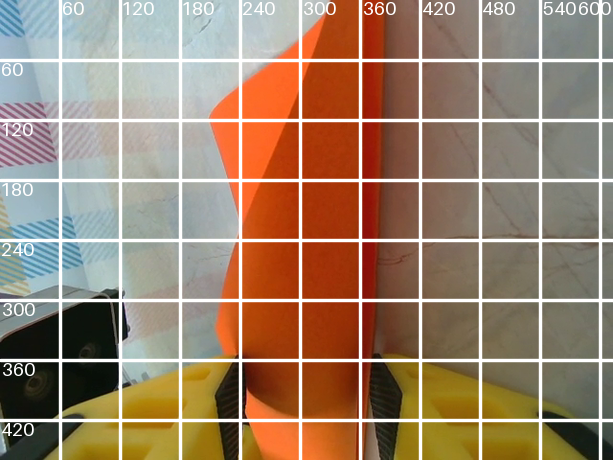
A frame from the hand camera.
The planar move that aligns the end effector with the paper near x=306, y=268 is 0.0 inches to the left and 1.2 inches up.
